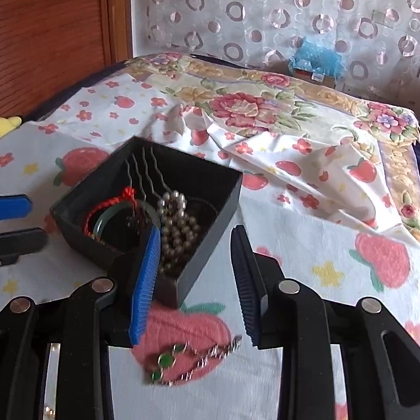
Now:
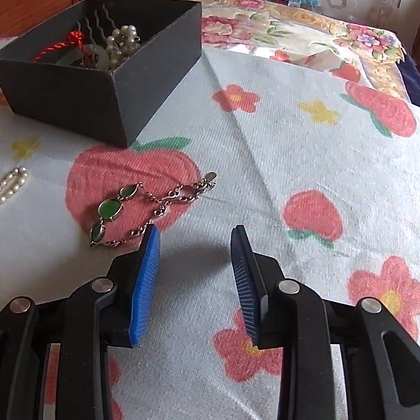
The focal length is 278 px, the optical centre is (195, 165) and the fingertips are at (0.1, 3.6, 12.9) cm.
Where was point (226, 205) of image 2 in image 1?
[246, 360]
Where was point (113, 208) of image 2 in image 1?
[169, 361]
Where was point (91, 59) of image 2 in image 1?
[142, 213]
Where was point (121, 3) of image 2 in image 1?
[169, 152]
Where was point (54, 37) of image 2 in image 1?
[106, 184]
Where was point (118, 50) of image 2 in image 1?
[169, 218]
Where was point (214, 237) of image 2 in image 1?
[237, 382]
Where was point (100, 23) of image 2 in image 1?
[149, 172]
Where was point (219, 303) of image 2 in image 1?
out of view
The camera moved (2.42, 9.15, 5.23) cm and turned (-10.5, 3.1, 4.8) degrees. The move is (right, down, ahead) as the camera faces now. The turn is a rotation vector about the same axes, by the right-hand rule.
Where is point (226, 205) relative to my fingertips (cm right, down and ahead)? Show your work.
Same point in image 1: (246, 360)
Lens distortion: too large to triangulate
Estimated depth ≈ 14.6 cm
Right of the camera = (x − centre x) × depth / focal length = (226 − 195) × 14.6 / 278 = 1.6 cm
Down from the camera = (y − centre y) × depth / focal length = (205 − 165) × 14.6 / 278 = 2.1 cm
From the fingertips = (right, down, depth) − fingertips = (1.6, 2.1, 14.6) − (0.1, 3.6, 12.9) = (1.5, -1.5, 1.7) cm
Would the fingertips close on that exact spot? no
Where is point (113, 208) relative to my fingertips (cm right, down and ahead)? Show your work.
Same point in image 1: (169, 361)
Lens distortion: too large to triangulate
Estimated depth ≈ 14.0 cm
Right of the camera ≈ -4.3 cm
Down from the camera ≈ 2.3 cm
From the fingertips = (right, down, depth) − fingertips = (-4.3, 2.3, 14.0) − (0.1, 3.6, 12.9) = (-4.4, -1.3, 1.1) cm
Would the fingertips close on that exact spot? maybe
